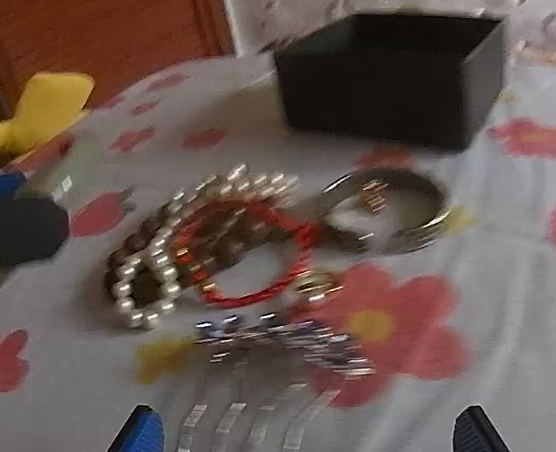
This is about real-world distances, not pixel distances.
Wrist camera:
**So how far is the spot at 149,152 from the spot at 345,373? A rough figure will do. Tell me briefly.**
Approximately 25cm.

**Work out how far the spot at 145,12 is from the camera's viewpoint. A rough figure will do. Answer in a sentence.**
That's 115cm.

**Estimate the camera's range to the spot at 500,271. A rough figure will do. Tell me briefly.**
18cm.

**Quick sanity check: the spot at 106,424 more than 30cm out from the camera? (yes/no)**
no

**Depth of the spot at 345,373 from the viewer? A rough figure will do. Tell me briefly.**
Estimated at 16cm.

